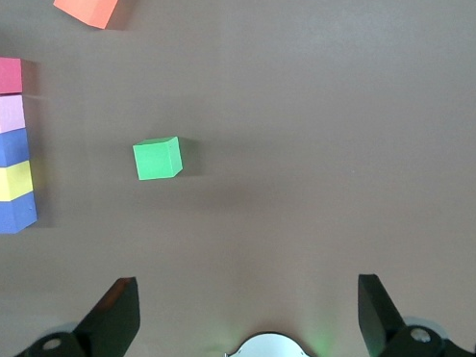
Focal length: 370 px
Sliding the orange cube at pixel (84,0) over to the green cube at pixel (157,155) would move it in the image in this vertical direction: down.
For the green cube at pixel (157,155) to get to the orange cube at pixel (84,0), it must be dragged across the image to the left.
